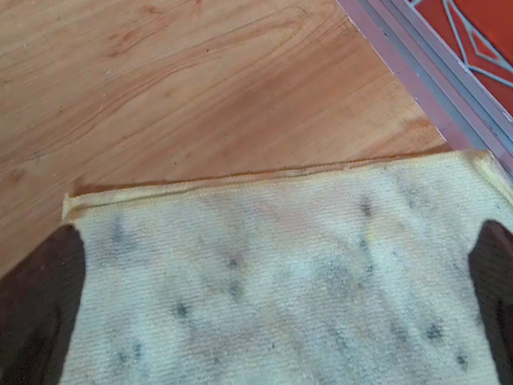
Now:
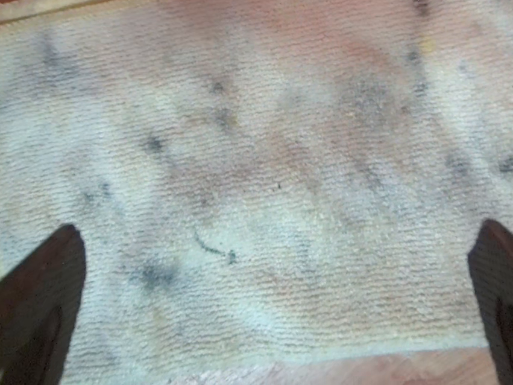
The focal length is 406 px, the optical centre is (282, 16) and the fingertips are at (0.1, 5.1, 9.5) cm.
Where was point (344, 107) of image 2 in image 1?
[319, 282]
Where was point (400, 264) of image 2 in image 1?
out of view
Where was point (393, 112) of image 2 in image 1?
[352, 287]
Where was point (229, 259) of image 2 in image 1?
out of view
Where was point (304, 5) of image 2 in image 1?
[294, 205]
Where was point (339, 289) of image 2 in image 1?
out of view
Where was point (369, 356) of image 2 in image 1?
out of view
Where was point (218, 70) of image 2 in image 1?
[234, 250]
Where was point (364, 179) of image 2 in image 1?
[334, 342]
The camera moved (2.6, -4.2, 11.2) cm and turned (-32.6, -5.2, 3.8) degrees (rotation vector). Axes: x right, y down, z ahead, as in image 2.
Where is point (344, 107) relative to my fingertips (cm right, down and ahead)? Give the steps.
In image 1: (319, 282)
Lens distortion: small, but non-square pixels can throw off triangulation
Estimated depth ≈ 16.6 cm
Right of the camera ≈ 2.5 cm
Down from the camera ≈ 3.5 cm
From the fingertips = (right, down, depth) - fingertips = (2.5, 3.5, 16.6) - (0.1, 5.1, 9.5) = (2.4, -1.6, 7.1) cm
If I closed now, would that point be between the fingertips? no
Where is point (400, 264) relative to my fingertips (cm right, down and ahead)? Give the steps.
In image 1: out of view, so can't triangulate
Estimated depth ≈ 16.2 cm
Right of the camera ≈ 4.7 cm
Down from the camera ≈ 9.2 cm
From the fingertips = (right, down, depth) - fingertips = (4.7, 9.2, 16.2) - (0.1, 5.1, 9.5) = (4.6, 4.1, 6.7) cm
If I closed now, would that point be between the fingertips? no
